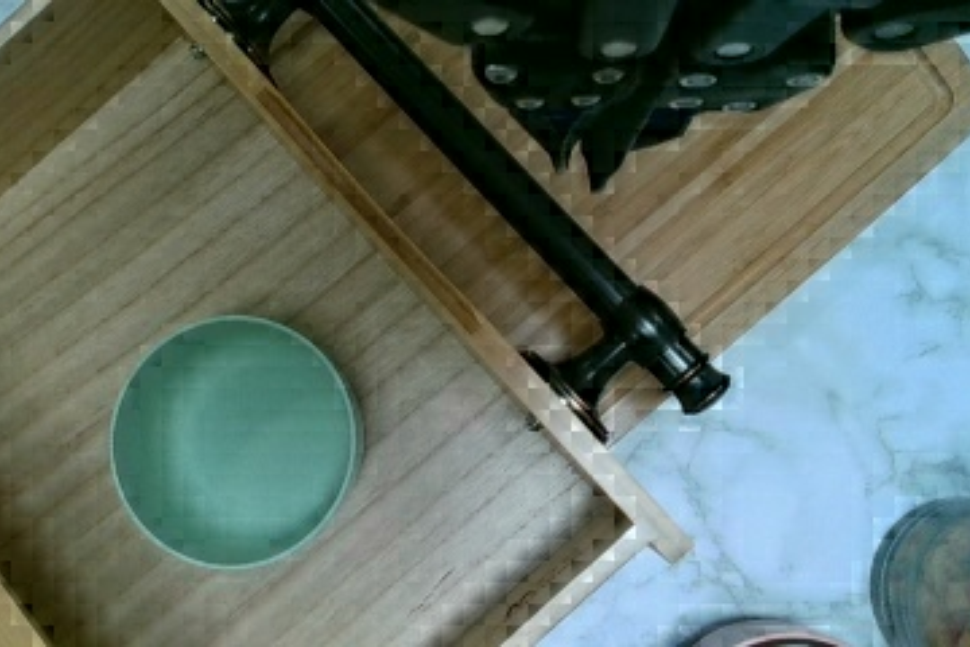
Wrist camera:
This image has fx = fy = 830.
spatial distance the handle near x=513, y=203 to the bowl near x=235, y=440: 18.2 centimetres
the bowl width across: 11.5 centimetres
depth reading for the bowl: 41.7 centimetres
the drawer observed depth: 44.5 centimetres
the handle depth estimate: 36.7 centimetres
